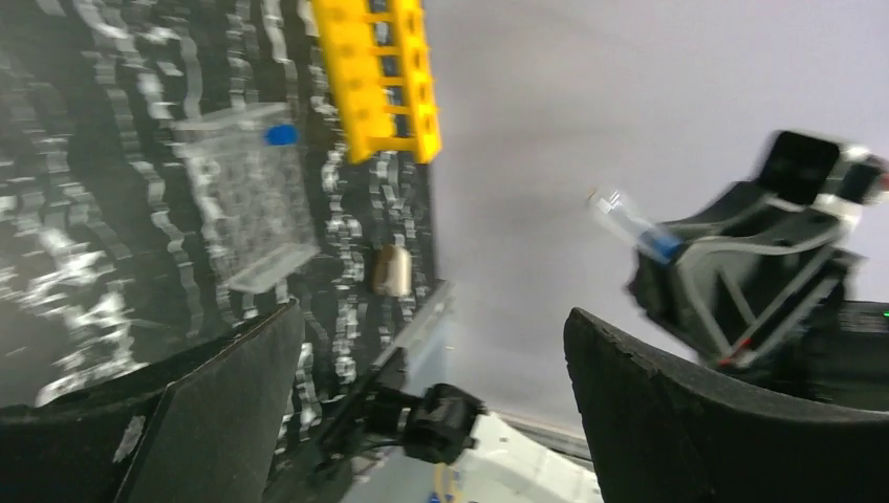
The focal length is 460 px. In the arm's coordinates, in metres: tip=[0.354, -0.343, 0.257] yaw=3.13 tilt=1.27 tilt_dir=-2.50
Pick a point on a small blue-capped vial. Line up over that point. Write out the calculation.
Small blue-capped vial: at (282, 135)
Where the gripper would land: (6, 246)
Error right in the image ≈ 0.109 m
Error up in the image ≈ 0.055 m
Image right, in the arm's axes = (cos(yaw), sin(yaw)) = (cos(3.13), sin(3.13)) = (-1.000, 0.012)
Image up, in the arm's axes = (-sin(yaw), cos(yaw)) = (-0.012, -1.000)
Move = error right × image right + error up × image up = 0.109 × (-1.000, 0.012) + 0.055 × (-0.012, -1.000) = (-0.110, -0.054) m
Target = tip + move = (0.354, -0.343) + (-0.110, -0.054) = (0.244, -0.397) m
Distance to move = √((-0.110)² + (-0.054)²) = 0.123 m
Lined up before moving (within 0.02 m)? 0.123 ≥ 0.02, so no
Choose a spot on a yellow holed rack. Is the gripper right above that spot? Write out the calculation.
Yellow holed rack: at (356, 73)
Where the gripper would land: (6, 246)
Error right in the image ≈ 0.307 m
Error up in the image ≈ 0.117 m
Image right, in the arm's axes = (cos(yaw), sin(yaw)) = (cos(3.13), sin(3.13)) = (-1.000, 0.012)
Image up, in the arm's axes = (-sin(yaw), cos(yaw)) = (-0.012, -1.000)
Move = error right × image right + error up × image up = 0.307 × (-1.000, 0.012) + 0.117 × (-0.012, -1.000) = (-0.308, -0.113) m
Target = tip + move = (0.354, -0.343) + (-0.308, -0.113) = (0.046, -0.456) m
Distance to move = √((-0.308)² + (-0.113)²) = 0.328 m
Lined up (within 0.02 m)? 0.328 ≥ 0.02, so no
